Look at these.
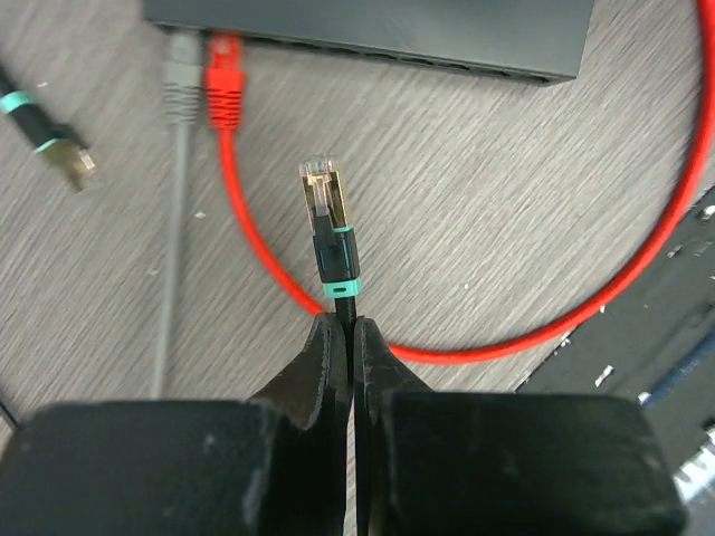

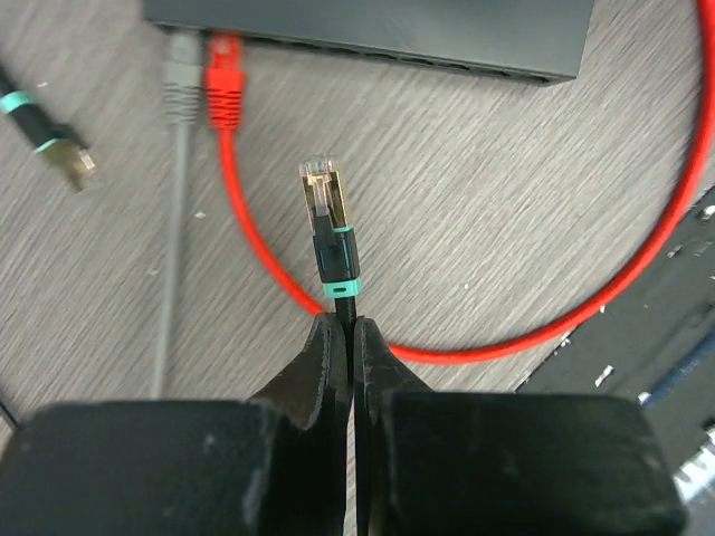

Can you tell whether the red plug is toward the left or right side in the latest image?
Left
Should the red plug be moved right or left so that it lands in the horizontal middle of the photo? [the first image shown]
Right
